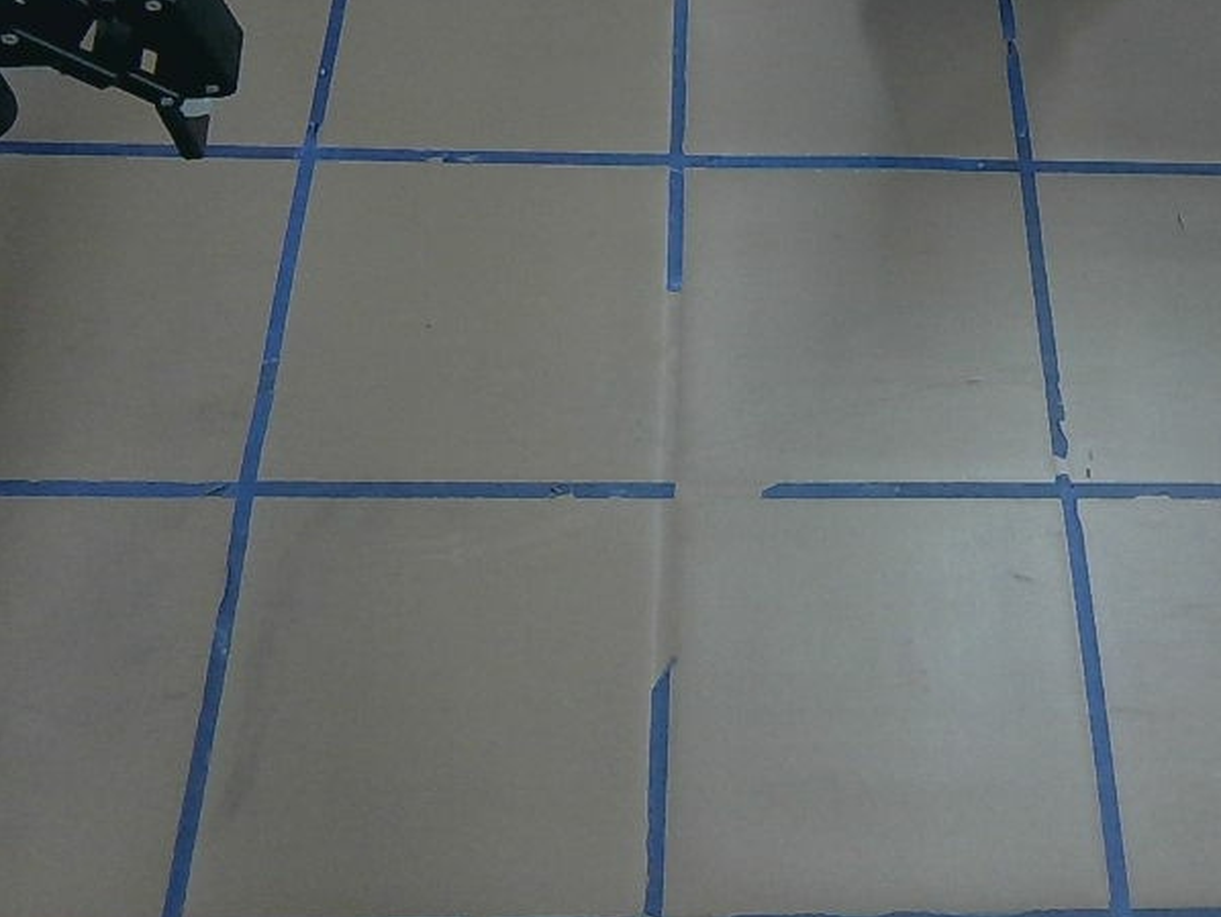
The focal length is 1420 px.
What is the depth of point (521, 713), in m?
0.78
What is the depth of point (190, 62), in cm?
50.1
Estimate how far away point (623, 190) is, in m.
0.95
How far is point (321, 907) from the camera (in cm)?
73.2
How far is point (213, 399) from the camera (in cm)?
86.7
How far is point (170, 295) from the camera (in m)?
0.91
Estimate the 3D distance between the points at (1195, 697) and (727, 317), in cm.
35.8
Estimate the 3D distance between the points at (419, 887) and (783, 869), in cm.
18.9
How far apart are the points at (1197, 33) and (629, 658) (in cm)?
60.7
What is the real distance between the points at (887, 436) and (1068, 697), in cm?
18.4
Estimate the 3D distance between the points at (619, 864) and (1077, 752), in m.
0.26
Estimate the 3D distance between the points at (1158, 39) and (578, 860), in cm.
68.2
